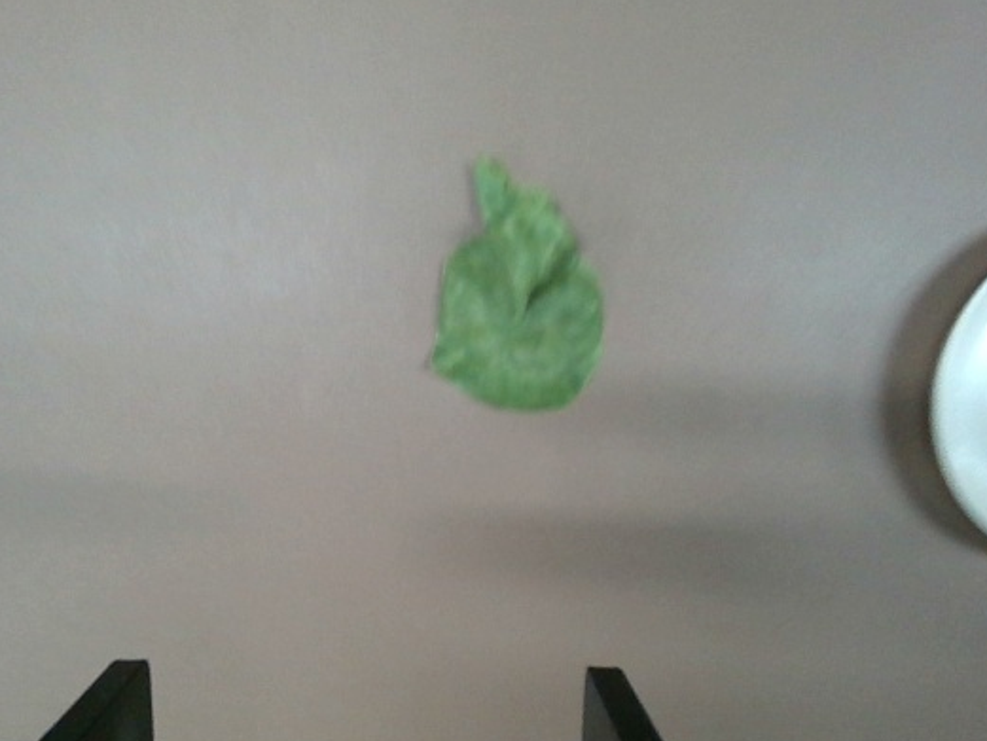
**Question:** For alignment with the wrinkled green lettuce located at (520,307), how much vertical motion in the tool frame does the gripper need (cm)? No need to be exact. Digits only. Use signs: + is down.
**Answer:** -11

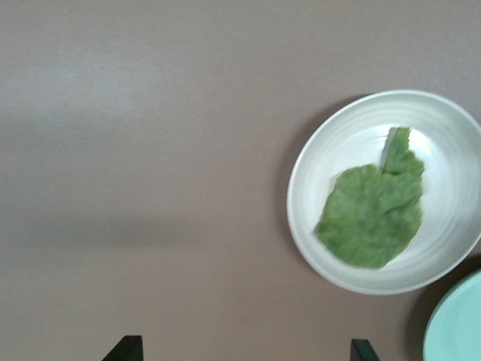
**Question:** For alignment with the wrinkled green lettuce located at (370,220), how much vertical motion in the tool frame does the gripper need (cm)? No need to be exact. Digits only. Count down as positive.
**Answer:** -5

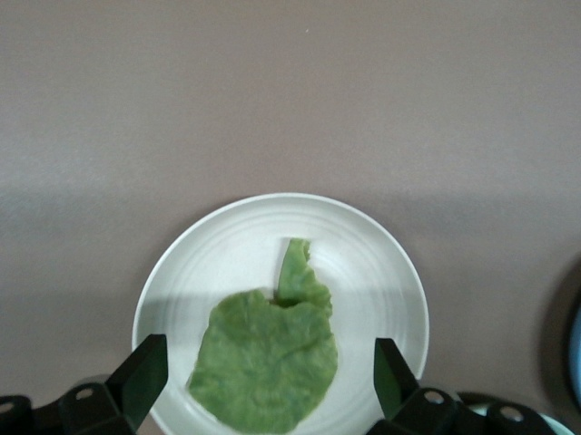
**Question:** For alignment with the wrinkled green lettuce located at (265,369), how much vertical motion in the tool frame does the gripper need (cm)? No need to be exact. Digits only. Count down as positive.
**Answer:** 5

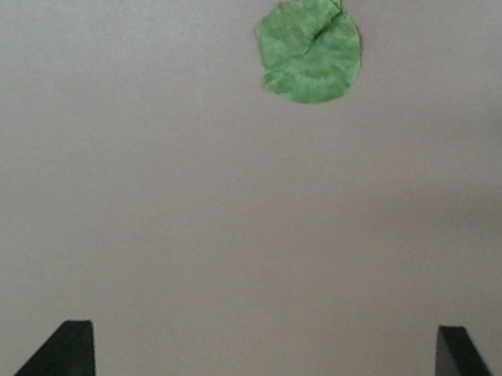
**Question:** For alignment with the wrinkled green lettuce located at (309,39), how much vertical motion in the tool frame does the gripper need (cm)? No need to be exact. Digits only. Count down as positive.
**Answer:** -12

